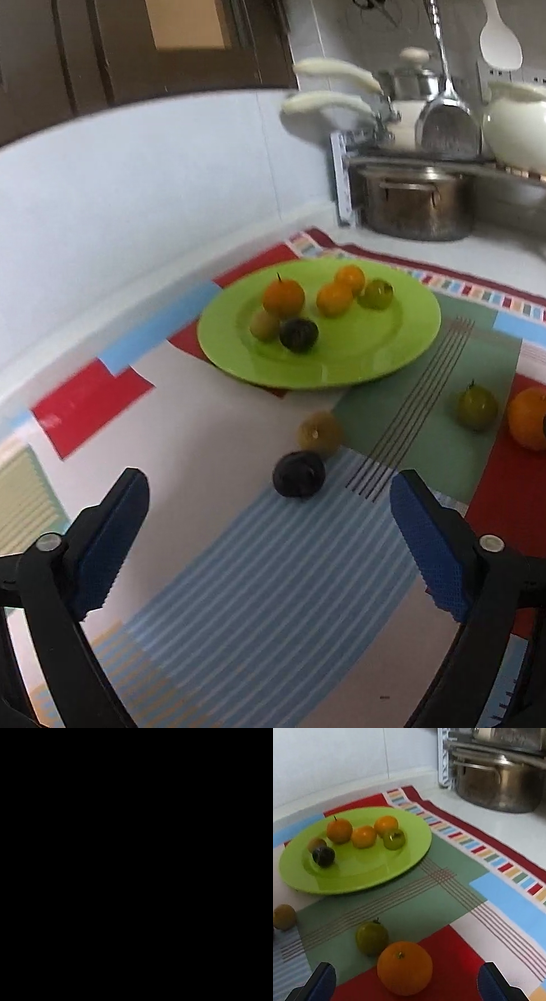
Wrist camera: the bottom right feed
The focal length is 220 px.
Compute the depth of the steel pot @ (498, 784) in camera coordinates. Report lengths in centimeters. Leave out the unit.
38
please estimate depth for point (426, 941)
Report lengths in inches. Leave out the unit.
8
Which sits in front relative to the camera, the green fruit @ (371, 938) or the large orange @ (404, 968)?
large orange
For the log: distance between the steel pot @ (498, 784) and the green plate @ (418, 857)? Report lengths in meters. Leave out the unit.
0.24
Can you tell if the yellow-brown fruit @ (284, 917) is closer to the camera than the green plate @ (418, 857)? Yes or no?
Yes.
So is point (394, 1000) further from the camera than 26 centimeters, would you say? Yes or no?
No.
